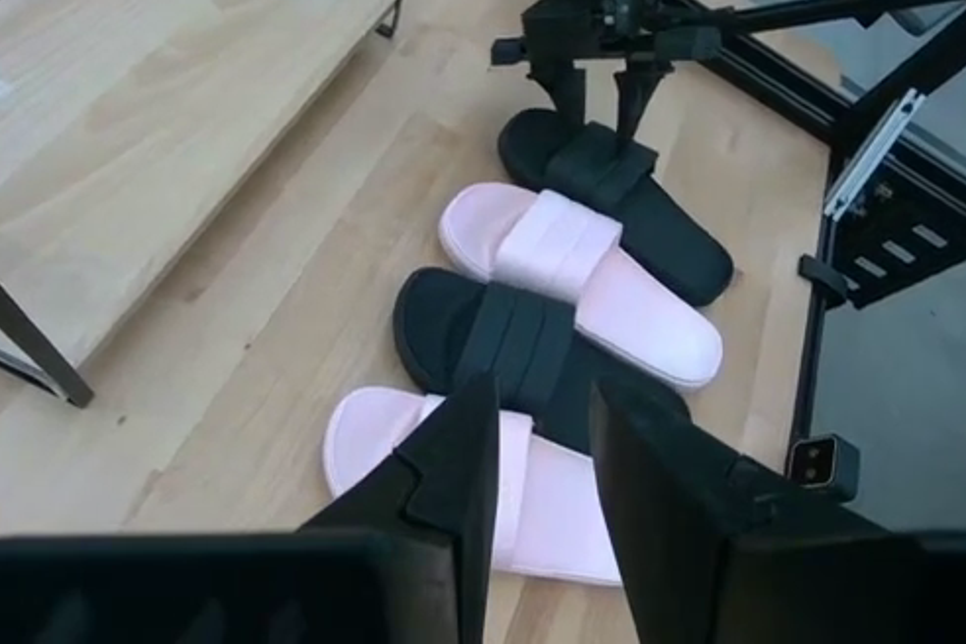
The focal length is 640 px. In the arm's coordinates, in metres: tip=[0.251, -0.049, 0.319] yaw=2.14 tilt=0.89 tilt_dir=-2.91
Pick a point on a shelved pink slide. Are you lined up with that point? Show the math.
Shelved pink slide: at (552, 542)
Spot straight below the gripper: (307, 561)
Gap right in the picture ~ 0.149 m
Gap up in the picture ~ 0.014 m
Picture right, in the arm's axes = (cos(yaw), sin(yaw)) = (cos(2.14), sin(2.14)) = (-0.539, 0.842)
Picture up, in the arm's axes = (-sin(yaw), cos(yaw)) = (-0.842, -0.539)
Move = gap right * picture right + gap up * picture up = 0.149 * (-0.539, 0.842) + 0.014 * (-0.842, -0.539) = (-0.092, 0.118) m
New position = tip + move = (0.251, -0.049) + (-0.092, 0.118) = (0.159, 0.069) m
Distance to move = sqrt((-0.092)**2 + 0.118**2) = 0.150 m
Lined up (within 0.02 m)? 0.150 >= 0.02, so no
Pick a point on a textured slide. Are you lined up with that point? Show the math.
Textured slide: at (525, 240)
Spot straight below the gripper: (307, 561)
Gap right in the picture ~ 0.123 m
Gap up in the picture ~ 0.224 m
Picture right, in the arm's axes = (cos(yaw), sin(yaw)) = (cos(2.14), sin(2.14)) = (-0.539, 0.842)
Picture up, in the arm's axes = (-sin(yaw), cos(yaw)) = (-0.842, -0.539)
Move = gap right * picture right + gap up * picture up = 0.123 * (-0.539, 0.842) + 0.224 * (-0.842, -0.539) = (-0.255, -0.017) m
New position = tip + move = (0.251, -0.049) + (-0.255, -0.017) = (-0.004, -0.066) m
Distance to move = sqrt((-0.255)**2 + (-0.017)**2) = 0.256 m
Lined up (within 0.02 m)? 0.256 >= 0.02, so no
